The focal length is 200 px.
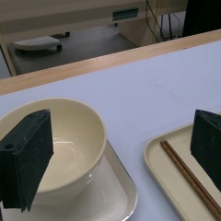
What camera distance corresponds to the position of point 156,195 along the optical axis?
221 mm

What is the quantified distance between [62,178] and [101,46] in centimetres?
178.7

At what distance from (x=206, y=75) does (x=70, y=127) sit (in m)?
0.298

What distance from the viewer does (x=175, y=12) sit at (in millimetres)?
1645

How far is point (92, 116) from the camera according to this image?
22.4cm

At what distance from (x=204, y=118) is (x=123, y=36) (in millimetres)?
2080

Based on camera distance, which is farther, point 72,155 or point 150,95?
point 150,95

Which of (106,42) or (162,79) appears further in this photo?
(106,42)

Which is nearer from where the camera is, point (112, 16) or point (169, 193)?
point (169, 193)

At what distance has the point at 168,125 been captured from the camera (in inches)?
11.85

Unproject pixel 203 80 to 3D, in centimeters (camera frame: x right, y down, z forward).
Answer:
(17.7, -5.8, 39.2)

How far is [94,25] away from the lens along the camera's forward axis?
142.4cm

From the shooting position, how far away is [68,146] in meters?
0.251

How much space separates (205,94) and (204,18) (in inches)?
49.98

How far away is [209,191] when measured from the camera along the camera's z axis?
8.73 inches

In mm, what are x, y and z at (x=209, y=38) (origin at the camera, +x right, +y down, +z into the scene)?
(290, -213, 599)

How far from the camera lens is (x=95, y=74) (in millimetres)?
404
